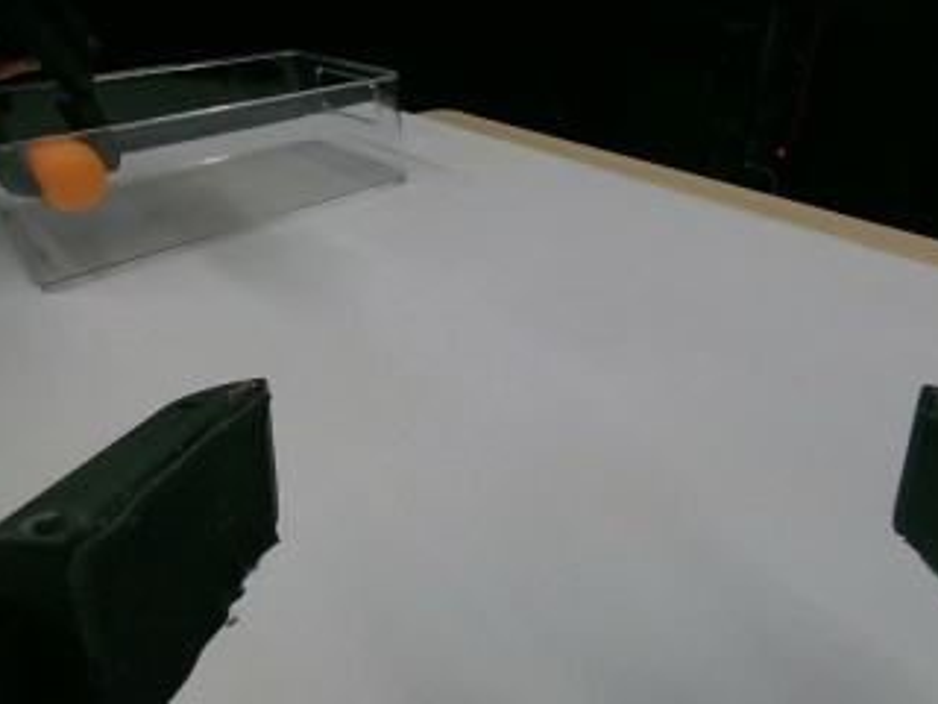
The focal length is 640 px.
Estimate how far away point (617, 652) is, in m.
0.17
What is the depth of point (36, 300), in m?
0.35
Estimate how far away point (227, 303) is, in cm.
34.1
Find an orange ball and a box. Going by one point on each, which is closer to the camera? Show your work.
Orange ball: pixel (65, 168), depth ≈ 33.2 cm
Box: pixel (247, 139), depth ≈ 39.5 cm
Depths: 33.2 < 39.5
Closer to the camera: orange ball
